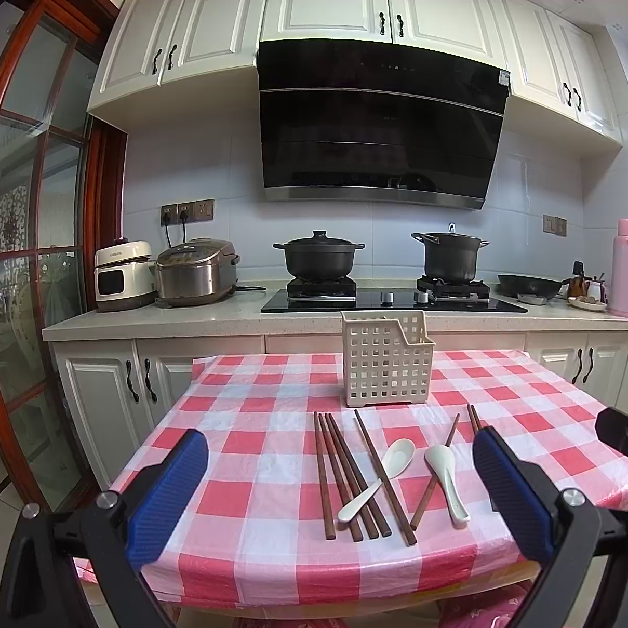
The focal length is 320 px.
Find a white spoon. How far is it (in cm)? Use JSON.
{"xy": [439, 458], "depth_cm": 36.3}
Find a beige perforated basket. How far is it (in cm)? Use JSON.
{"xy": [387, 348], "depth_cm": 50.1}
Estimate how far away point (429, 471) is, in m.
0.359
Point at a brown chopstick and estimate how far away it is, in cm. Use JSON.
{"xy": [375, 458], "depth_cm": 37.8}
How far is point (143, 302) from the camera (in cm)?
99.5
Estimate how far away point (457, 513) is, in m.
0.283
